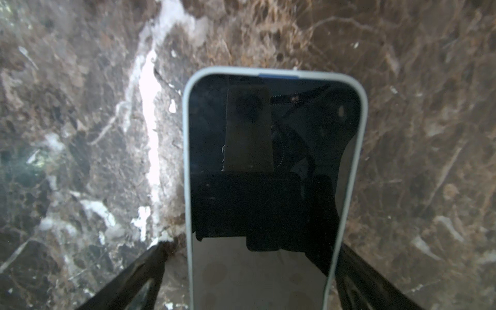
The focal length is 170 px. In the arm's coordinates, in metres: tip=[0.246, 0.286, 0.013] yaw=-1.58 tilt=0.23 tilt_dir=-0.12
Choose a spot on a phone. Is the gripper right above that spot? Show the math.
Phone: at (274, 126)
Going straight down, the gripper lands at: (246, 252)
Gap right in the picture ≈ 0.012 m
Gap up in the picture ≈ 0.064 m
Picture right, in the arm's axes = (cos(yaw), sin(yaw)) = (cos(-1.58), sin(-1.58)) = (-0.009, -1.000)
Picture up, in the arm's axes = (-sin(yaw), cos(yaw)) = (1.000, -0.009)
Move = gap right × picture right + gap up × picture up = 0.012 × (-0.009, -1.000) + 0.064 × (1.000, -0.009) = (0.064, -0.013) m
Target = tip + move = (0.246, 0.286) + (0.064, -0.013) = (0.310, 0.273) m
Distance to move = √(0.064² + (-0.013)²) = 0.065 m
Lined up (within 0.02 m)? 0.065 ≥ 0.02, so no
